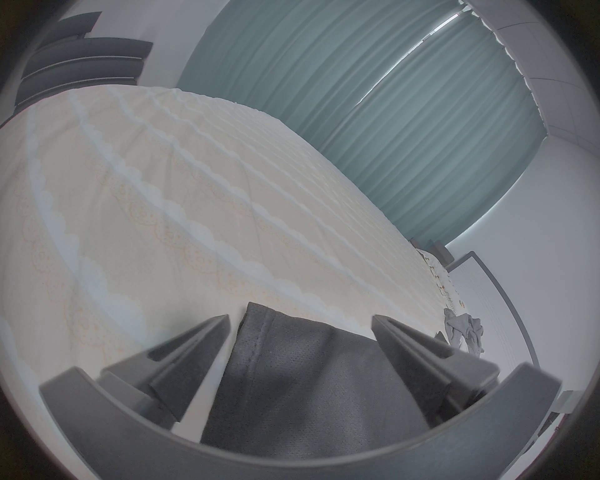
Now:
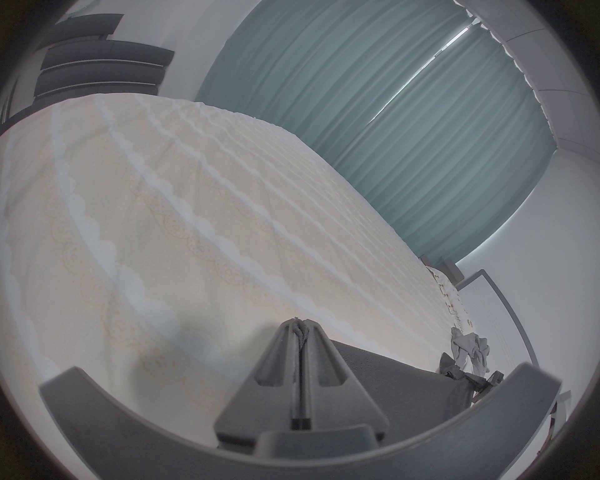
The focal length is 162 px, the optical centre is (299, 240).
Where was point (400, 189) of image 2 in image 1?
[388, 173]
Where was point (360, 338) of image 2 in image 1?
[353, 324]
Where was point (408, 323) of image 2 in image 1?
[402, 306]
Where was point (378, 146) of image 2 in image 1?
[365, 130]
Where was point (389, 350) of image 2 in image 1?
hidden
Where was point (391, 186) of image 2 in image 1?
[379, 170]
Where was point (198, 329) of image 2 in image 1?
[166, 324]
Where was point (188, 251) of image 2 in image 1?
[155, 238]
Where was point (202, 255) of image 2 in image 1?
[171, 241]
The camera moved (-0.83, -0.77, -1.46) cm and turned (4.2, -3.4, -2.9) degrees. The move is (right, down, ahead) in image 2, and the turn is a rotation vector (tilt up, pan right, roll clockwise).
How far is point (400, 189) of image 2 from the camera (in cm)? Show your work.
In image 1: (388, 173)
Lens distortion: too large to triangulate
Estimated depth: about 124.4 cm
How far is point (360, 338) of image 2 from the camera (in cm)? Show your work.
In image 1: (353, 324)
Lens distortion: too large to triangulate
Estimated depth: about 16.0 cm
